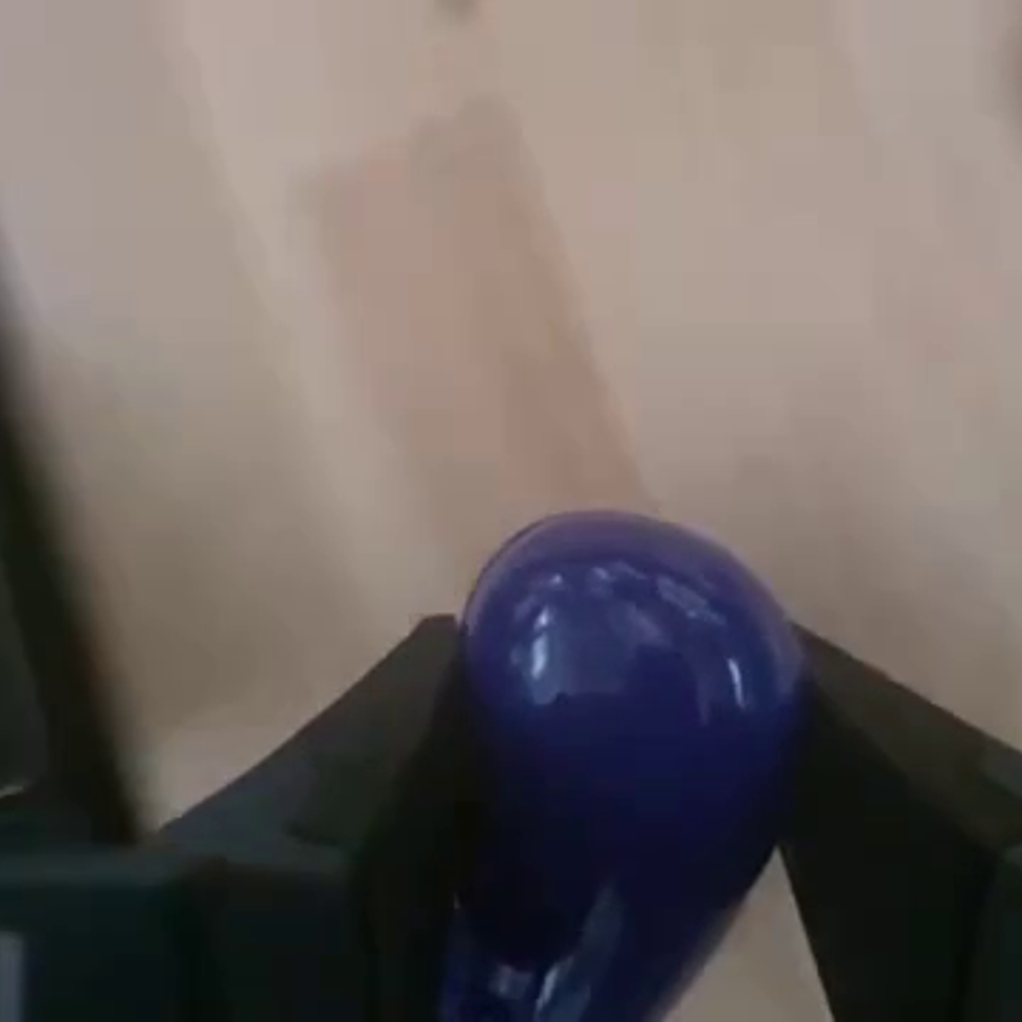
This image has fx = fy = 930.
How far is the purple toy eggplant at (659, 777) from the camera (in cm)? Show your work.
Physical size ≈ 2.8 cm
Opposite edges: (476, 761), (790, 790)
Size in the image = √((790 - 476)² + (790 - 761)²) = 315 px
Distance = focal length × physical size / size in the image = 930 × 2.8 / 315 = 8.3 cm
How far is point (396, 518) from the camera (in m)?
0.148
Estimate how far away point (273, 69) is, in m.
0.152
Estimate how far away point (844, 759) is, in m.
0.084
